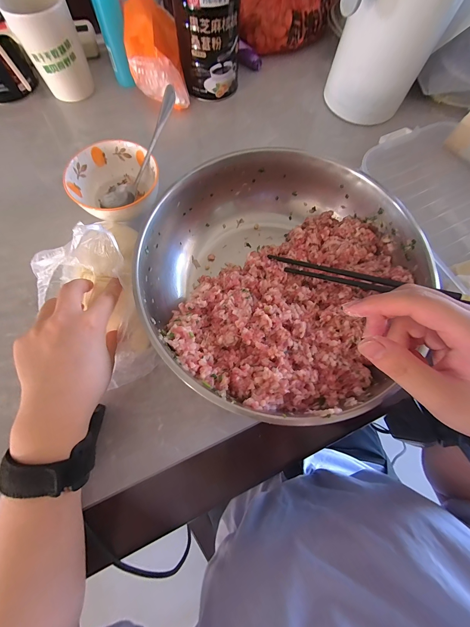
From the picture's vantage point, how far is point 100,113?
0.462 metres

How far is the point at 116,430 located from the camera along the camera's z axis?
0.281m

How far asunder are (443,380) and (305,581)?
0.181m

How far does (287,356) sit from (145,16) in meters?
0.510

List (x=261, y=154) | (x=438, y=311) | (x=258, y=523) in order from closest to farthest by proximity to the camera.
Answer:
(x=438, y=311) < (x=258, y=523) < (x=261, y=154)

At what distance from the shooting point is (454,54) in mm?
422

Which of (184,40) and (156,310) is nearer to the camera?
(156,310)

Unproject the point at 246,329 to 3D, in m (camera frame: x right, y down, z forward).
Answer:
(0.011, 0.016, 0.259)

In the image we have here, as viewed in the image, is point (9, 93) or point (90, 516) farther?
point (9, 93)

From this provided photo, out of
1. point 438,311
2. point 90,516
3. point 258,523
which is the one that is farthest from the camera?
point 258,523

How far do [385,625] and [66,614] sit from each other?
234 mm

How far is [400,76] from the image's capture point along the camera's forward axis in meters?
0.385

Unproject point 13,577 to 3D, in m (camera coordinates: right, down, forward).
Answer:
(-0.159, 0.189, 0.185)

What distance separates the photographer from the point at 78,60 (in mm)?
407

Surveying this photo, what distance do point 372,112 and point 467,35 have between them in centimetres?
17.2

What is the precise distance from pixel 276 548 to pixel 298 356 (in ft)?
0.549

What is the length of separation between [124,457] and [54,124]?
553 millimetres

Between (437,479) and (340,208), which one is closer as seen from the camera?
(437,479)

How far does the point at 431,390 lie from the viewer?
0.150 metres

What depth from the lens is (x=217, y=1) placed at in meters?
0.344

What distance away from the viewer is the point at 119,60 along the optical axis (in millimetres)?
426

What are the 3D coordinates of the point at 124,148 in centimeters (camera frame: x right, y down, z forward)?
(-14.7, -21.9, 34.4)

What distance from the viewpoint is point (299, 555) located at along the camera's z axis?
8.35 inches
